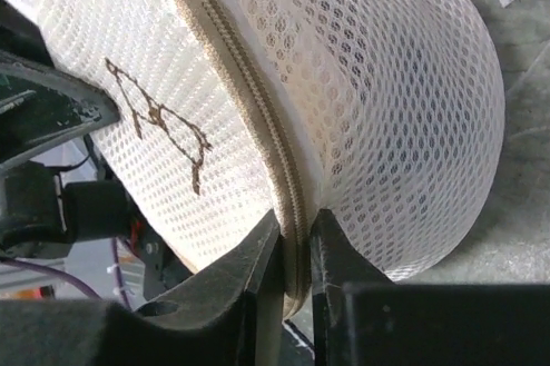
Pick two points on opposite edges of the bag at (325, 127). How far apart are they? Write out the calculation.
Physical span ≈ 19.3 cm
Edges: (41, 29), (490, 185)
Span in pixels = √((490 − 41)² + (185 − 29)²) = 475 px
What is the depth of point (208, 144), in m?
0.159
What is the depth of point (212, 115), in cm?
14.7
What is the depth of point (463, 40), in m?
0.193
